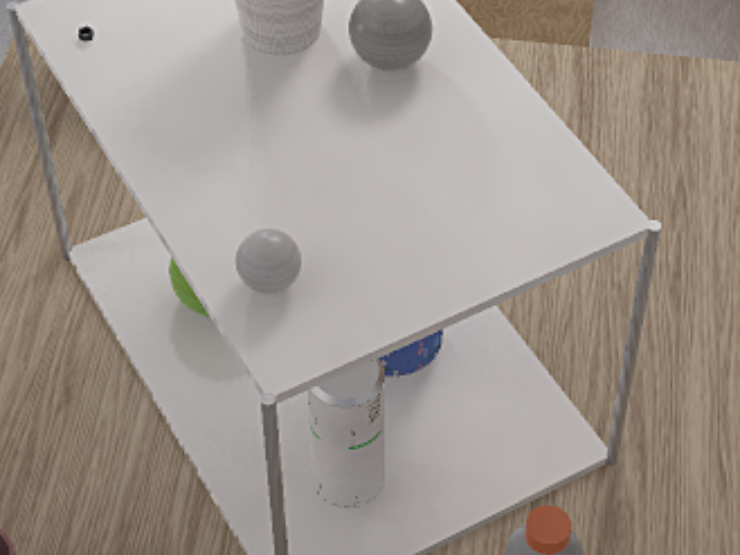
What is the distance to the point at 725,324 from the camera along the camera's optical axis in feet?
4.521

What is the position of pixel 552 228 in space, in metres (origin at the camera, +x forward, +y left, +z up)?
(1.086, -0.116, 0.031)

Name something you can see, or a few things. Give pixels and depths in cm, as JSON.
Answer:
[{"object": "can", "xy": [349, 437], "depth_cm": 118.6}]

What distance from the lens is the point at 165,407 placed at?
4.328 ft

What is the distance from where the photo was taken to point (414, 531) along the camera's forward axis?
124.7 cm

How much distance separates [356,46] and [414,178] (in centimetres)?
10.7

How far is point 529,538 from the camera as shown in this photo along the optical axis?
1119mm

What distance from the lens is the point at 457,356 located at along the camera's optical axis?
134.8 centimetres

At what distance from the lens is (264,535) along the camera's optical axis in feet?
4.088

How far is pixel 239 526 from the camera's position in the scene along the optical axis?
125.1 centimetres

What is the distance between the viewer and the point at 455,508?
1.259 m

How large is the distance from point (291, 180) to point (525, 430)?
0.310m

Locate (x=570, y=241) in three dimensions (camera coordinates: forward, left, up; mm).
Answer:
(1079, -126, 23)
